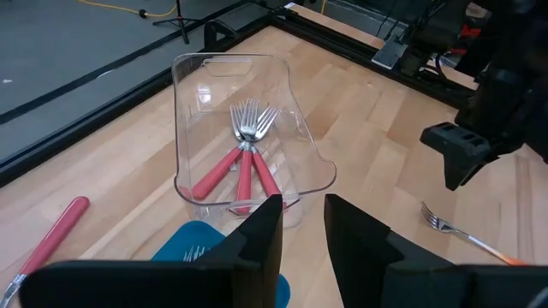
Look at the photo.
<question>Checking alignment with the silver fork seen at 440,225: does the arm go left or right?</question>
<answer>Right</answer>
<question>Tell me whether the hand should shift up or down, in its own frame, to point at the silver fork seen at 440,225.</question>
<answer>Down</answer>
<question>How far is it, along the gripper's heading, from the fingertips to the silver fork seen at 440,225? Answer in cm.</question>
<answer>24.9cm</answer>
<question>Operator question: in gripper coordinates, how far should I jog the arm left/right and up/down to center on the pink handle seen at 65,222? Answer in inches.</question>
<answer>10.1in to the left; 5.0in down</answer>
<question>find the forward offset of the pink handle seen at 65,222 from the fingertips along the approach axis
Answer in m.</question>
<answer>0.176m</answer>
